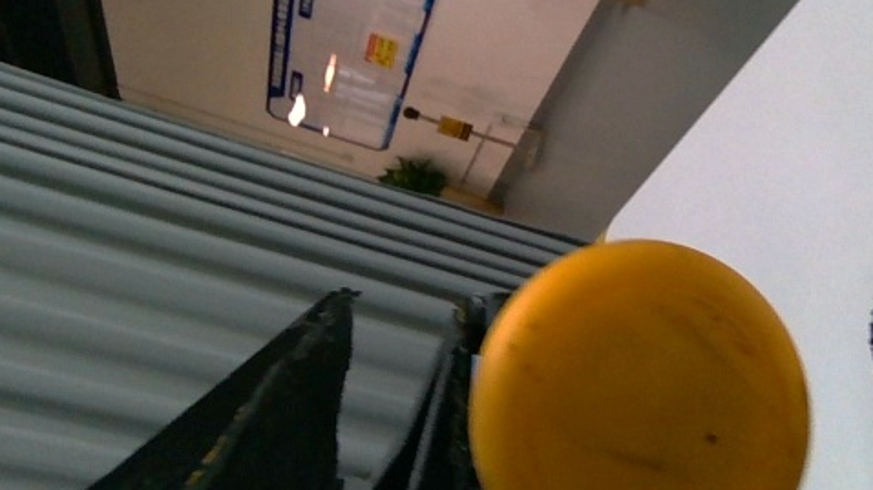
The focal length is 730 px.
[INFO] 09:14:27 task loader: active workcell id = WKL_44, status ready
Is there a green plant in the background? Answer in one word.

Yes

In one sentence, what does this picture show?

It shows a tilted close-up of a round yellow-orange object beside dark gripper fingers, with grey ridged material and a room behind.

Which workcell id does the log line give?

The log line gives the workcell id WKL_44.

gap between jaw tips and the round yellow-orange cap at (636, 406)? Answer in a sentence.

From the end effector fingertips to the round yellow-orange cap at (636, 406) it is 0.023 metres.

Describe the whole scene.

A round yellow-orange object is close to the camera, next to dark, worn gripper fingers and a plain white surface. Grey ridged material runs across the left side. In the background there is a wall with a blue-edged board, a green plant and a grey area, all seen at a tilt.

